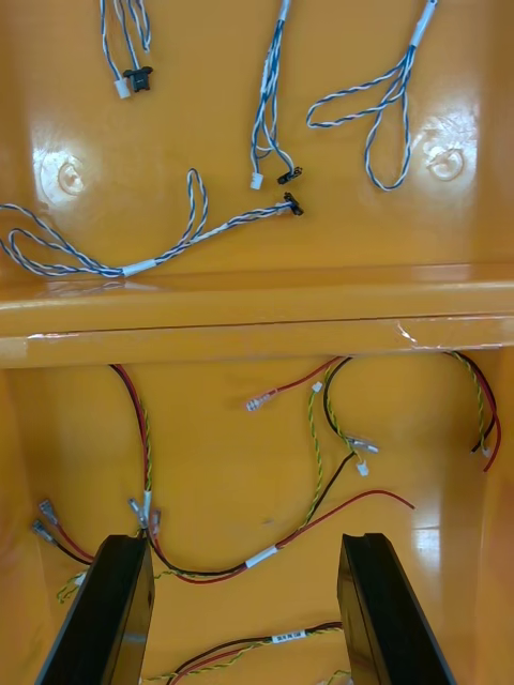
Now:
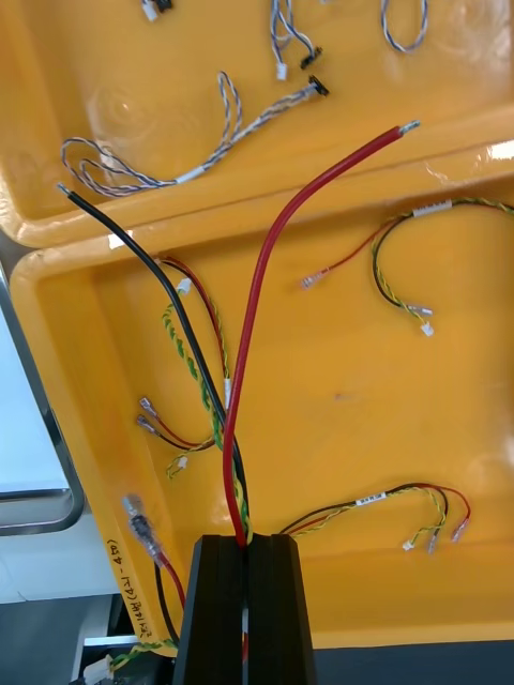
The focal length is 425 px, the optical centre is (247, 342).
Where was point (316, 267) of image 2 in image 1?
[264, 386]
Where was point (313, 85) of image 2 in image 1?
[288, 203]
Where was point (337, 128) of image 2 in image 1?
[307, 249]
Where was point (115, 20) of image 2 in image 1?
[80, 87]
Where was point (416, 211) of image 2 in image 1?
hidden
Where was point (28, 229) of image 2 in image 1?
out of view
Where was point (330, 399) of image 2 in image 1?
[259, 526]
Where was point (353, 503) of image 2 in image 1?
[269, 639]
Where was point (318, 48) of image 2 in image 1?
[298, 168]
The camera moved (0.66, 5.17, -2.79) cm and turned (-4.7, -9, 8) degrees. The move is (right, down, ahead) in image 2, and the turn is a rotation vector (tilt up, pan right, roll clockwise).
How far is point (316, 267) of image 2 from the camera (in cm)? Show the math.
Same point in image 1: (264, 386)
Lens distortion: small
With the camera's turn undone = (264, 386) rotated by (4.7, 9, -8) degrees = (335, 344)
Disparity in y = 344 - 267 = 77 px
Pixels from centre = 344 - 342 = 2 px
Depth = (focal length * move down - pixels from centre * move ahead) / disparity = (425 * 5.17 - 2 * (-2.79)) / 77 = (2197.25 - (-5.58)) / 77 = 2202.83 / 77 = 28.6 cm
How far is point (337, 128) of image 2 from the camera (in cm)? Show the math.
Same point in image 1: (307, 249)
Lens distortion: small
With the camera's turn undone = (307, 249) rotated by (4.7, 9, -8) degrees = (362, 195)
Disparity in y = 195 - 128 = 67 px
Pixels from centre = 195 - 342 = -147 px
Depth = (focal length * move down - pixels from centre * move ahead) / disparity = (425 * 5.17 - (-147) * (-2.79)) / 67 = (2197.25 - 410.13) / 67 = 1787.12 / 67 = 26.7 cm
